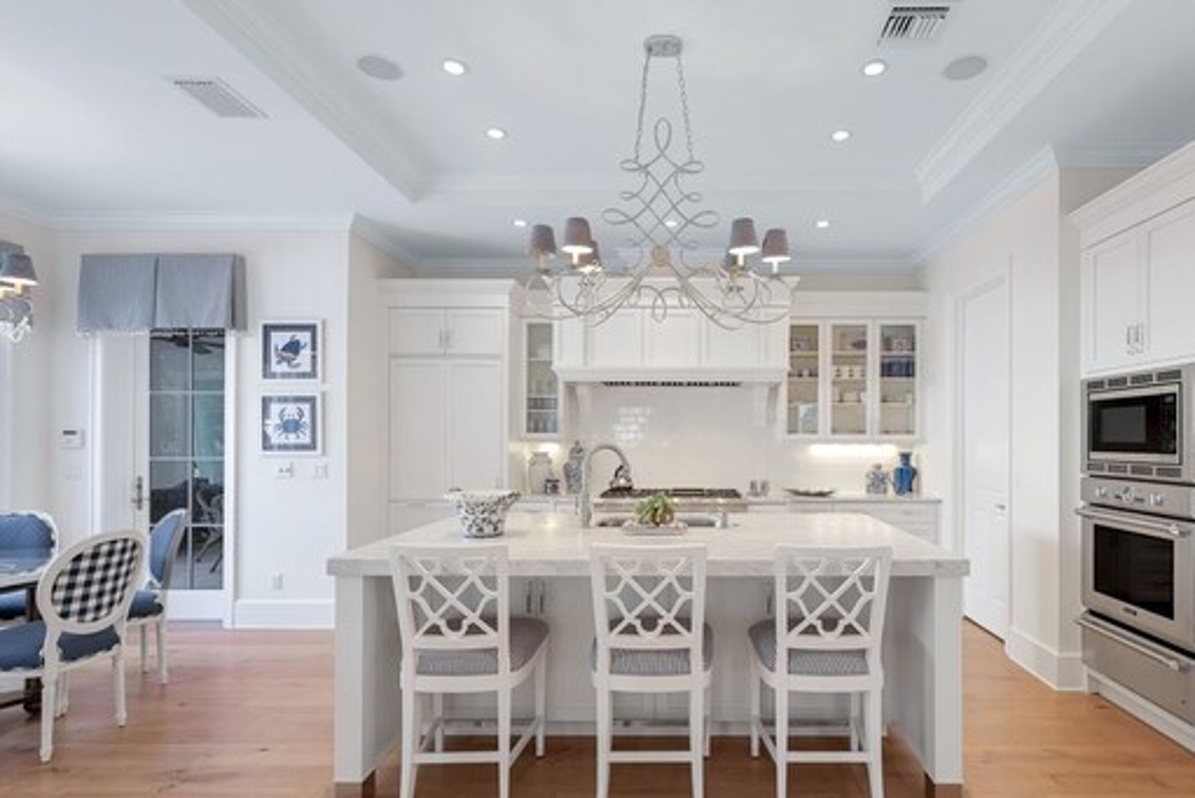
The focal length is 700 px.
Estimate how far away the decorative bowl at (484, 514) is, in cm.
285.4
